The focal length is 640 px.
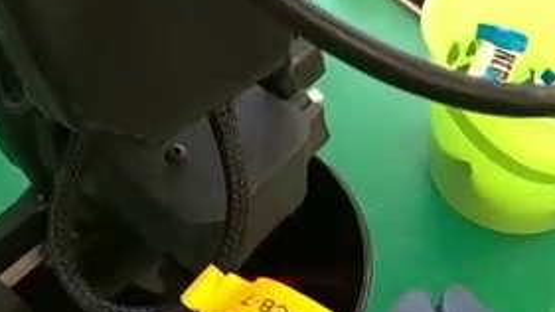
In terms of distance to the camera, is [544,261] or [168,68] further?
[544,261]

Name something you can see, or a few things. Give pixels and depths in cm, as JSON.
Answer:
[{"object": "pale blue-white packet", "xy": [504, 54], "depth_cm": 39.4}, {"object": "lime green bucket", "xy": [526, 172], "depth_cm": 32.0}]

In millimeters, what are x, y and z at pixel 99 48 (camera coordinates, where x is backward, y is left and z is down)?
(-117, 30, -18)

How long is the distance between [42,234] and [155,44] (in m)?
0.128

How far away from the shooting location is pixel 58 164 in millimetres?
203

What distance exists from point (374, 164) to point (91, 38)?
0.328 meters

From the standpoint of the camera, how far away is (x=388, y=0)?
1.788 feet

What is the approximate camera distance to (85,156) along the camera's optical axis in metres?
0.189

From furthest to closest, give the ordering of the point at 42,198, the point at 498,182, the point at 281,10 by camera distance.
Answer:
the point at 498,182 > the point at 42,198 > the point at 281,10

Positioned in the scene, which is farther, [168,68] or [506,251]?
[506,251]

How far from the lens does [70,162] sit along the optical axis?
19.6cm

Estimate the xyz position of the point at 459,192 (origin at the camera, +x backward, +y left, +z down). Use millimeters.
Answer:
(-381, -112, 22)

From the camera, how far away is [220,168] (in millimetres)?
179

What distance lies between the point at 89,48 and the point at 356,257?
0.534ft

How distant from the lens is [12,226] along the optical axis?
0.223 m

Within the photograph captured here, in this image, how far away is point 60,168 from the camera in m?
0.200

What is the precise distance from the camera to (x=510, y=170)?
326mm

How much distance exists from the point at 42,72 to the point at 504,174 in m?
0.271
